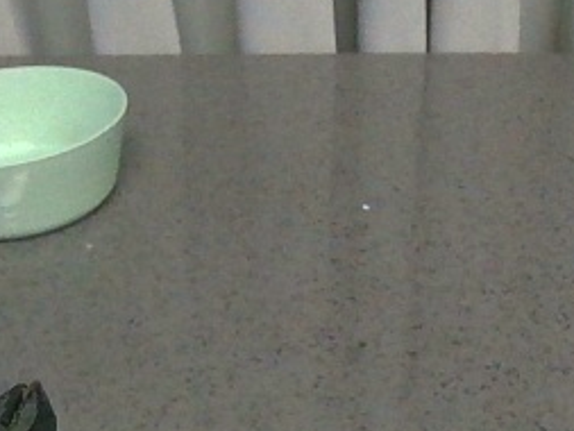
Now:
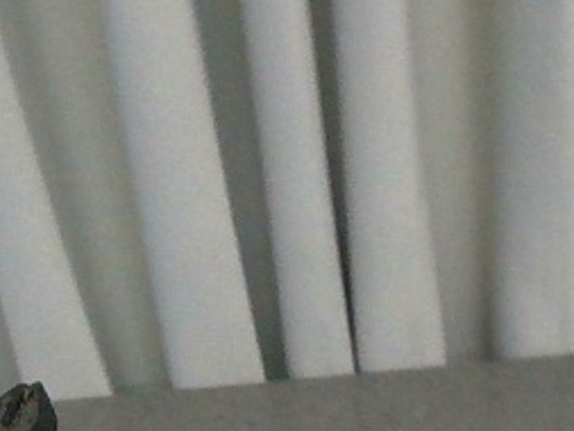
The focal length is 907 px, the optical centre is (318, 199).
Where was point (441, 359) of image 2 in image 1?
[514, 45]
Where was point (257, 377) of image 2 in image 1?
[328, 47]
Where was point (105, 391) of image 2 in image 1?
[175, 49]
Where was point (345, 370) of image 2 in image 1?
[417, 48]
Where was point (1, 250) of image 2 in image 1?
out of view
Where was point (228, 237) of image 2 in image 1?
out of view
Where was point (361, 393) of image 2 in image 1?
[435, 65]
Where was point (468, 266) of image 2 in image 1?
out of view
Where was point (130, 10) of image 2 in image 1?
out of view
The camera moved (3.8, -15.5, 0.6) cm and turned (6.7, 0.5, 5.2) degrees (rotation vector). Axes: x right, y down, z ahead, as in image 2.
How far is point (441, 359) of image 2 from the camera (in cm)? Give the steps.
Match in image 1: (514, 45)
Lens distortion: small
With the camera's turn undone = (514, 45) rotated by (-6.7, -0.5, -5.2) degrees = (493, 136)
Shift in y = 136 - 359 = -223 px
Pixels from centre = 136 - 199 = -63 px
Depth = (focal length * move down - pixels from centre * move ahead) / shift = (907 * (-15.5) - (-63) * 0.6) / (-223) = (-14058.5 - (-37.8)) / (-223) = -14020.7 / (-223) = 62.9 cm
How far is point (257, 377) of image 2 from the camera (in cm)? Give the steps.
Match in image 1: (328, 47)
Lens distortion: small
With the camera's turn undone = (328, 47) rotated by (-6.7, -0.5, -5.2) degrees = (311, 154)
Shift in y = 154 - 377 = -223 px
Pixels from centre = 154 - 199 = -45 px
Depth = (focal length * move down - pixels from centre * move ahead) / shift = (907 * (-15.5) - (-45) * 0.6) / (-223) = (-14058.5 - (-27)) / (-223) = -14031.5 / (-223) = 62.9 cm
